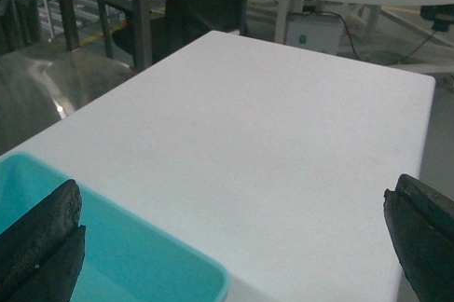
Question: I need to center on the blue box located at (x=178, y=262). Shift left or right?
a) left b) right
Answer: a

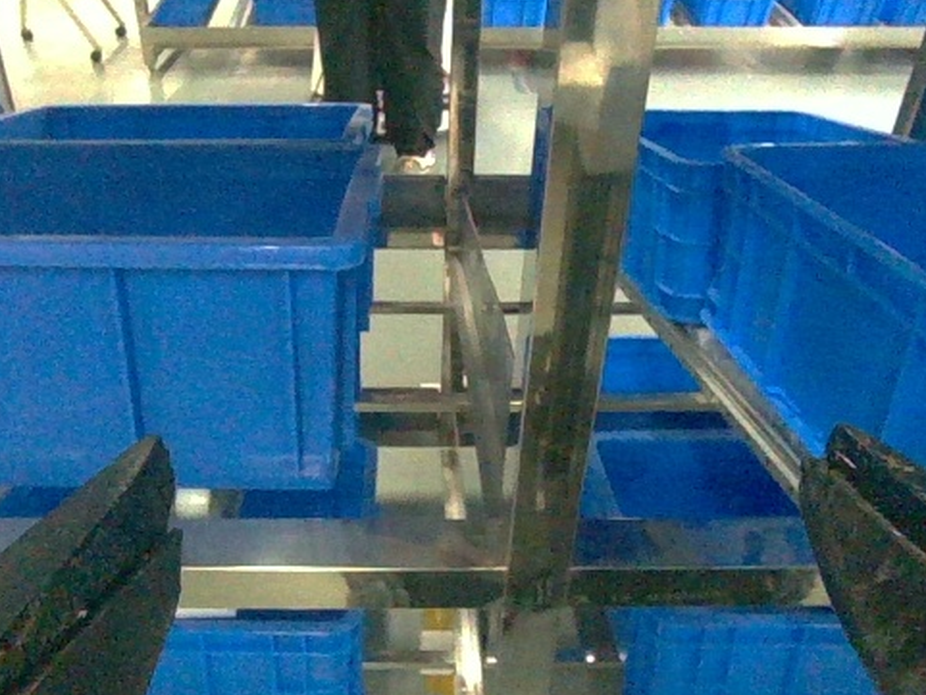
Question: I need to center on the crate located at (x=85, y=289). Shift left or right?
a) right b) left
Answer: b

